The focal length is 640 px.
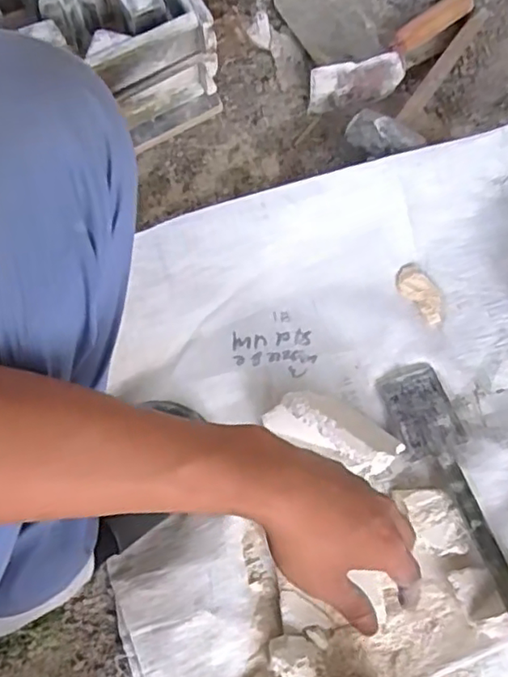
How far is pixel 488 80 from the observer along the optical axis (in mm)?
826

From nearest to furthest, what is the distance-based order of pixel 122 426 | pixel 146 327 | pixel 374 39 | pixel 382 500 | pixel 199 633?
pixel 122 426 → pixel 382 500 → pixel 199 633 → pixel 146 327 → pixel 374 39

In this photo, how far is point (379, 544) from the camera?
38.6cm

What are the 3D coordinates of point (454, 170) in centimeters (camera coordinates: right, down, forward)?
(23.4, -19.7, 74.1)

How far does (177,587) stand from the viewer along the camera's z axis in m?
0.613

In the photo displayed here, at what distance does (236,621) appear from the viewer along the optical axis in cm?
61.8

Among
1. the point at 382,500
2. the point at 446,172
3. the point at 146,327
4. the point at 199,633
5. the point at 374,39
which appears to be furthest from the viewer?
the point at 374,39

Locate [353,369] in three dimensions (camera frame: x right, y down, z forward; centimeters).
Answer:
(11.2, 3.4, 70.8)

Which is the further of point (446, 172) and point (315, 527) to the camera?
point (446, 172)

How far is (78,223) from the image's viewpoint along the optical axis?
0.326m

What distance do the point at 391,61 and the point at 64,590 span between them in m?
0.675

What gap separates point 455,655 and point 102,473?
0.469m

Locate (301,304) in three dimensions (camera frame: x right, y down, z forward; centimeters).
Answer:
(5.4, -3.9, 73.0)

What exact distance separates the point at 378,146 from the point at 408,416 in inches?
12.08

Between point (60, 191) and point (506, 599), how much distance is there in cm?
53.2

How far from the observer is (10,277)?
0.328 meters

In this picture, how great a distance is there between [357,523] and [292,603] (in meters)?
0.292

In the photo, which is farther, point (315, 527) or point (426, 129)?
point (426, 129)

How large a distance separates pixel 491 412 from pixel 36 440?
1.756ft

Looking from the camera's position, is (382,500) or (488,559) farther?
(488,559)

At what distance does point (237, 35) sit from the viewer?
2.635ft

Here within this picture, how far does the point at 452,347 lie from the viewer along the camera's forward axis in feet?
2.357

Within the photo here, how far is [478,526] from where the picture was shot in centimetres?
61.9
